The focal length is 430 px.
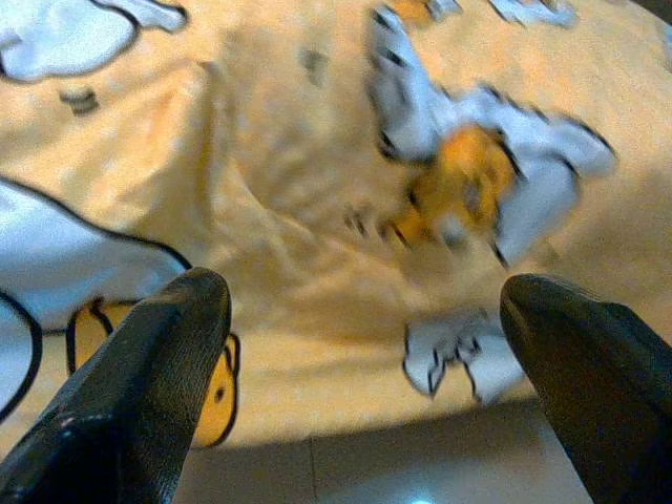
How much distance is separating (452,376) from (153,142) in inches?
15.90

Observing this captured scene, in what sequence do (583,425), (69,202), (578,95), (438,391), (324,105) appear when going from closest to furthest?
(583,425) → (69,202) → (324,105) → (578,95) → (438,391)

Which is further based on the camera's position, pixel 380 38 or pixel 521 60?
pixel 521 60

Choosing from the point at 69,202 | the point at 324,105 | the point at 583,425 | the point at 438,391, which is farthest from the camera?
the point at 438,391

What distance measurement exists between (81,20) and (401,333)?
15.82 inches

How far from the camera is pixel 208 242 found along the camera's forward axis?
0.344 m

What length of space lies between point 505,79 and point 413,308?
0.749ft

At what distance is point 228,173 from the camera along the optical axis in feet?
1.051

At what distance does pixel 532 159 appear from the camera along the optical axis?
369 millimetres

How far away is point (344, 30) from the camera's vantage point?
0.337m

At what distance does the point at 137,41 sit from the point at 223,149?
0.103 metres

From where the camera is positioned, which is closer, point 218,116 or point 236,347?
point 218,116

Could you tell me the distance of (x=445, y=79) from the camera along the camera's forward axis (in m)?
0.357

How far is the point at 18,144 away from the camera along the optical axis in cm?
29.3

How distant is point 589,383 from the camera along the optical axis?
75 millimetres

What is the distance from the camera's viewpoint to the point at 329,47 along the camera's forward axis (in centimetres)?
33.3

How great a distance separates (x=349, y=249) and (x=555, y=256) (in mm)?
213

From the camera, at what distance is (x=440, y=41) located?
37.8cm

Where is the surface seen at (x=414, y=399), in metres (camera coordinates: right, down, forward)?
(0.092, 0.174, 0.492)

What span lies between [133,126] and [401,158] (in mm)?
202

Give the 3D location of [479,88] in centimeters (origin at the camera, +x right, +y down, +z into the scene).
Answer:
(12.4, -13.7, 36.2)

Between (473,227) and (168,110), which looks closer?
(168,110)

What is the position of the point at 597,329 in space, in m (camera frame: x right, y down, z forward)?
(0.045, 0.014, 0.073)
